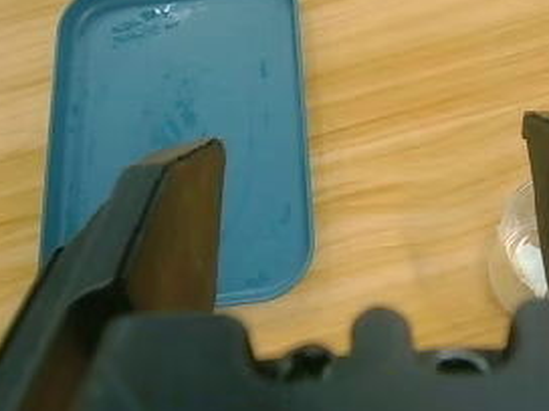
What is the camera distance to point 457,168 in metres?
0.36

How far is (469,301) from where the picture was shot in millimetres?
339

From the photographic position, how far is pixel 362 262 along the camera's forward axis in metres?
0.36

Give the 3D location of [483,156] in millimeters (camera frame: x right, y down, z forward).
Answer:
(131, -31, 361)

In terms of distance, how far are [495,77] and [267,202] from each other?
0.556 ft

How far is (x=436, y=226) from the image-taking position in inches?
14.00

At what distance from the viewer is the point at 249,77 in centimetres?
41.2

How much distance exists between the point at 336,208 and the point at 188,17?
0.18m

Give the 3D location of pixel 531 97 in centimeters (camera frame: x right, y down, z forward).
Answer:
(16.5, -7.0, 36.4)

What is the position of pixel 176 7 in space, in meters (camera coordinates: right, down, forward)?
(-0.069, -0.143, 0.442)

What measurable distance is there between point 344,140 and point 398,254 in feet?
0.28

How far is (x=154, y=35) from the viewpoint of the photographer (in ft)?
1.44

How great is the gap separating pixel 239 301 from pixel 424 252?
0.378ft

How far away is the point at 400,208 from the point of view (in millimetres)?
364

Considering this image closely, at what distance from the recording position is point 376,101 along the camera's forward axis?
15.28 inches

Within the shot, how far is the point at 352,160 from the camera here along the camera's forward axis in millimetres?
381
